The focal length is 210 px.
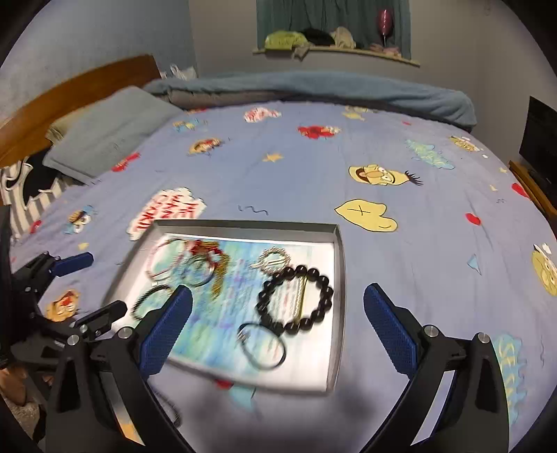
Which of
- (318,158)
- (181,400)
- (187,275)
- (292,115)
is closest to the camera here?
(181,400)

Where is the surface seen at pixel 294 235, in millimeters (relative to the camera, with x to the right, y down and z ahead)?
(25, 9, 285)

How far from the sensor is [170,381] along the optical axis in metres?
0.169

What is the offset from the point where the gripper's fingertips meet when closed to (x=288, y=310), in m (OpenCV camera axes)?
(0.013, 0.054, 0.095)

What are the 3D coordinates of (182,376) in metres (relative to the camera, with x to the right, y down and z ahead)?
(-0.099, 0.159, 0.173)

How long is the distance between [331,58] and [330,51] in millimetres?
72

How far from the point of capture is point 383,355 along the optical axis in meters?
0.169

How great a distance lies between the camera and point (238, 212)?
14.01 inches

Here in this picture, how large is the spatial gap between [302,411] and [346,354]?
7.2 cm

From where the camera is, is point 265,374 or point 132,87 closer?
point 265,374

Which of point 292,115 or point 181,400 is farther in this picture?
point 292,115

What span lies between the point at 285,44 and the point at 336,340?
7.194 feet

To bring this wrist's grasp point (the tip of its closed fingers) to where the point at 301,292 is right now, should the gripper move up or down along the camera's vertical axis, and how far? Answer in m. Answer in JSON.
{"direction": "down", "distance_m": 0.037}

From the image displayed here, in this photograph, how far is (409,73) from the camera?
1.341 meters

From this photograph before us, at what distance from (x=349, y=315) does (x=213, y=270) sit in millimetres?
181

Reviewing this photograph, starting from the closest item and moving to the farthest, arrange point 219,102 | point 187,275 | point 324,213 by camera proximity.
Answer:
1. point 187,275
2. point 324,213
3. point 219,102

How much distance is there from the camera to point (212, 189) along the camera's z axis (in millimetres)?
420

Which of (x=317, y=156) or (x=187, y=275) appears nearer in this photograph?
(x=187, y=275)

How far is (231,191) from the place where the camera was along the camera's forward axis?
0.407m

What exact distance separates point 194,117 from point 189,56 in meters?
1.548

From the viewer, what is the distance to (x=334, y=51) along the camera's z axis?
1.436 metres

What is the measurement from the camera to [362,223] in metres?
0.305

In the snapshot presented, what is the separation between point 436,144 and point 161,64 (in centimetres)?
205.4

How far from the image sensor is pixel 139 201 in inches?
16.57

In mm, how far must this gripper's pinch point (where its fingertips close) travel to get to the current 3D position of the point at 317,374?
117

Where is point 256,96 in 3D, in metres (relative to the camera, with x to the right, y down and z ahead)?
(-0.095, -0.636, 0.894)

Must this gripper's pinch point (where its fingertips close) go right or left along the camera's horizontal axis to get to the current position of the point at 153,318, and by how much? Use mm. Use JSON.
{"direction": "left", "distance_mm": 54}
